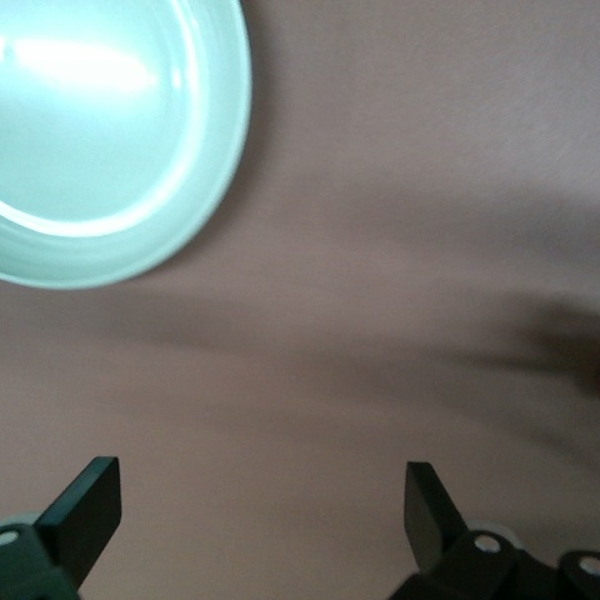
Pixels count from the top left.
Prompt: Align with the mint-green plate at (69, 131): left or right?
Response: left

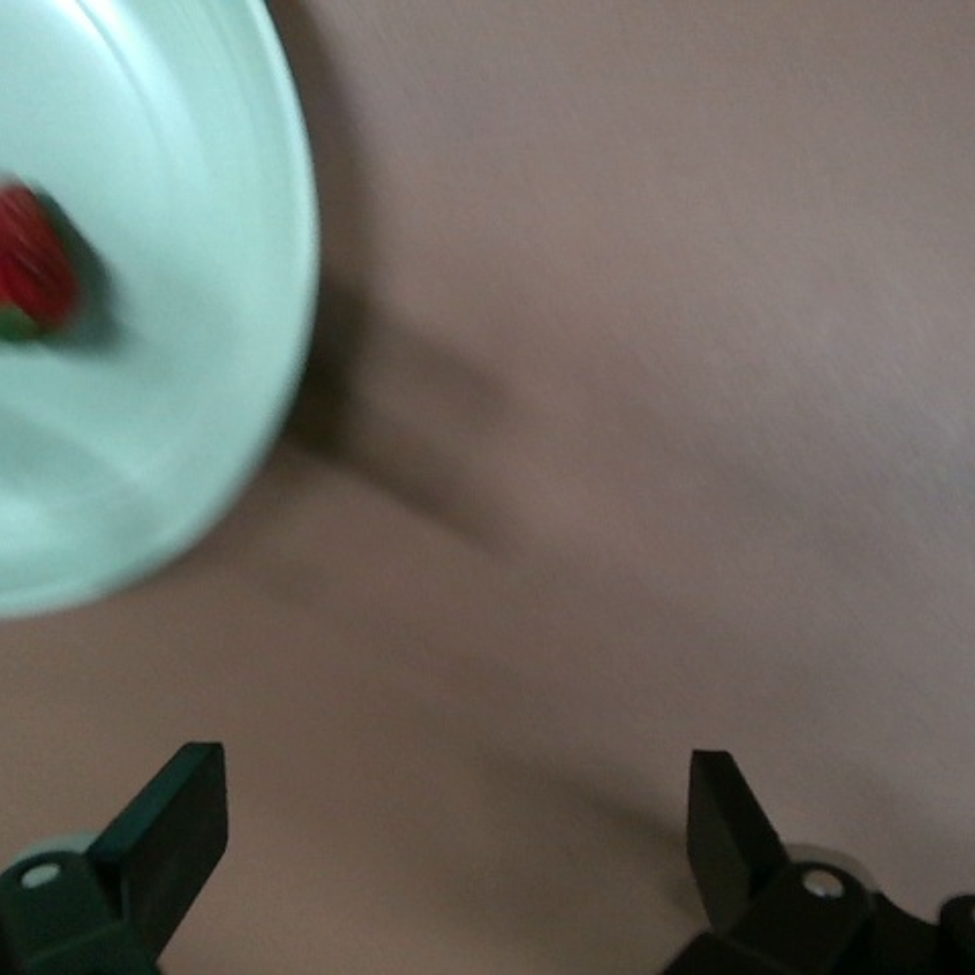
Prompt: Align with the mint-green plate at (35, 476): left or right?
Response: left

